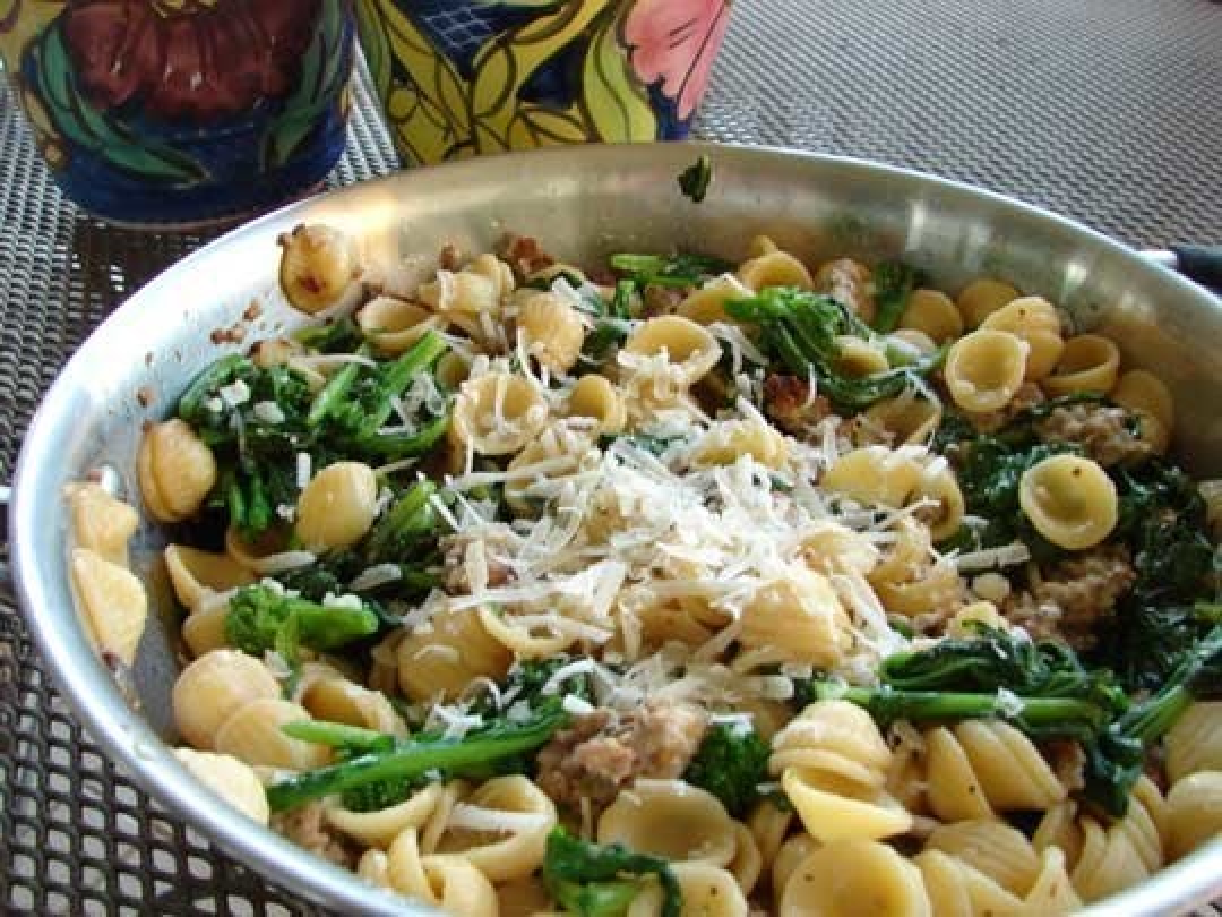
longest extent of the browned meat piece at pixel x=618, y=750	3.2 cm.
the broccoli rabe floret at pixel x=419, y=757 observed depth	41.2 cm.
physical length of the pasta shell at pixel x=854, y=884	2.4 cm.
